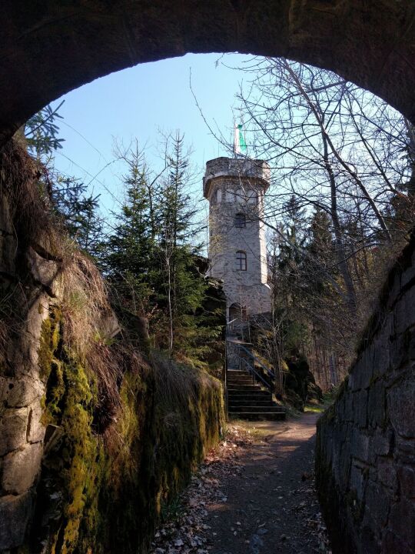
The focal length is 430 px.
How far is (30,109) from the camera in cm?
230

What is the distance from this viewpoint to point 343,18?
1915 mm

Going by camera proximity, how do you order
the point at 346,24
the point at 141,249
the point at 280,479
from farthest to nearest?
1. the point at 141,249
2. the point at 280,479
3. the point at 346,24

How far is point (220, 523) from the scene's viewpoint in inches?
193

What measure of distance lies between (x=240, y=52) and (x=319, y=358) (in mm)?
28707

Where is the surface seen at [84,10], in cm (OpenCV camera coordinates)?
(-56, -121, 193)

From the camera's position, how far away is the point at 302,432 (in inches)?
451

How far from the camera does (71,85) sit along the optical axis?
2283 millimetres

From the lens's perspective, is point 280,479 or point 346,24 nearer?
point 346,24

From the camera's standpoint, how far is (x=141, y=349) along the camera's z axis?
4.49 meters

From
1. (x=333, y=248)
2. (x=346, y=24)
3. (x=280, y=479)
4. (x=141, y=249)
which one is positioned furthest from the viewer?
(x=141, y=249)

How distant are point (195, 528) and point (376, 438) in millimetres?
2813

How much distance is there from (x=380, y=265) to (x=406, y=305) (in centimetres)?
124

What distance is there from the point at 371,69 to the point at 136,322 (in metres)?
3.27

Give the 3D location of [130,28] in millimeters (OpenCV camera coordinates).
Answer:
(-369, -1186, 2029)

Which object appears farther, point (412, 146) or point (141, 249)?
point (141, 249)

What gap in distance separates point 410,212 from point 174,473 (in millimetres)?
4069

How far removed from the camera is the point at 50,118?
135 inches

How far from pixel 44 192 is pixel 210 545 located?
375 cm

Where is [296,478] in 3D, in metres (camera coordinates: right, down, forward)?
(1.46, 3.31, 6.97)

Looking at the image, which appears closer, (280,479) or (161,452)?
(161,452)

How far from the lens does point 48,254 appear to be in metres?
2.71

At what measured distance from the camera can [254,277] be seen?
28.3 metres
